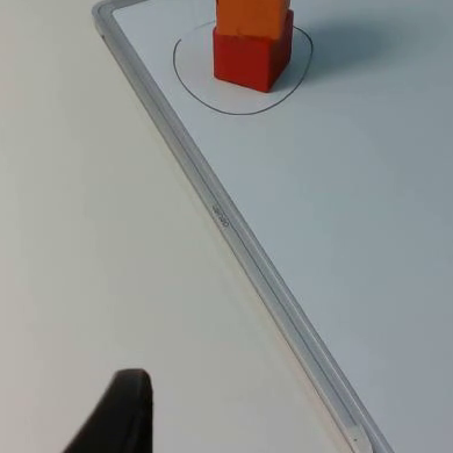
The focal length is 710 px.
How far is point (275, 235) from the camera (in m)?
0.494
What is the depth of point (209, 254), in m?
0.492
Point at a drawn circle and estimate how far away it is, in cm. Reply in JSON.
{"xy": [227, 98], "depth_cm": 59.2}
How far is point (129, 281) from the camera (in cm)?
48.1
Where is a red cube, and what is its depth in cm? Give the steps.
Pixel: (247, 62)
Edges: (214, 51), (290, 51)
Span in the image = 290 − 214 = 76 px
Real span ≈ 6.6 cm
Distance from the camera = focal length × real span / span in the image = 710 × 6.6 / 76 = 61.7 cm
